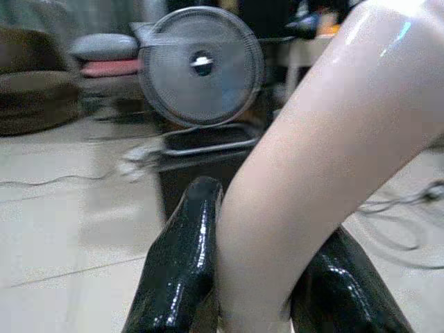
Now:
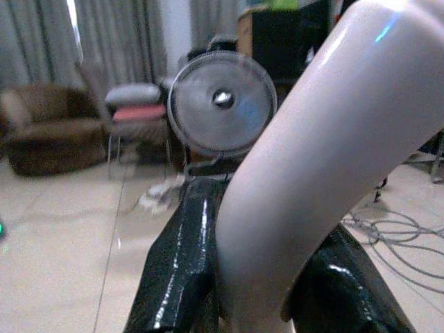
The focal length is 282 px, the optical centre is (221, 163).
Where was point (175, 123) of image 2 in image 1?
[147, 87]
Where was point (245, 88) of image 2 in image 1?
[226, 51]
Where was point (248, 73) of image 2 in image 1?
[230, 34]
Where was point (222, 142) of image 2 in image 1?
[200, 112]
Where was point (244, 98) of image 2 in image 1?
[225, 63]
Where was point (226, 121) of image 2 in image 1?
[205, 88]
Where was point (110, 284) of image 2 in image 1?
[86, 258]
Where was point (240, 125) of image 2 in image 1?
[220, 93]
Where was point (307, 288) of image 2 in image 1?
on the gripper
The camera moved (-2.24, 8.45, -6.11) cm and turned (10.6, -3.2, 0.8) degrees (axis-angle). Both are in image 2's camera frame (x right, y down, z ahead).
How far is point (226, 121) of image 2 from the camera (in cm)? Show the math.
In image 1: (205, 88)
Lens distortion: small
Without the rotation = (205, 88) rotated by (-10.6, 3.2, -0.8) degrees = (220, 142)
Parallax in y = 142 - 121 = 21 px
Pixels from centre = 142 - 163 = -21 px
Depth = (focal length * move down - pixels from centre * move ahead) / parallax = (282 * 8.45 - (-21) * (-6.11)) / 21 = (2382.9 - 128.31) / 21 = 2254.59 / 21 = 107.4 cm
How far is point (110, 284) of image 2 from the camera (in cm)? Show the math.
In image 1: (86, 258)
Lens distortion: small
Without the rotation = (86, 258) rotated by (-10.6, 3.2, -0.8) degrees = (96, 319)
Parallax in y = 319 - 284 = 35 px
Pixels from centre = 319 - 163 = 156 px
Depth = (focal length * move down - pixels from centre * move ahead) / parallax = (282 * 8.45 - 156 * (-6.11)) / 35 = (2382.9 - (-953.16)) / 35 = 3336.06 / 35 = 95.3 cm
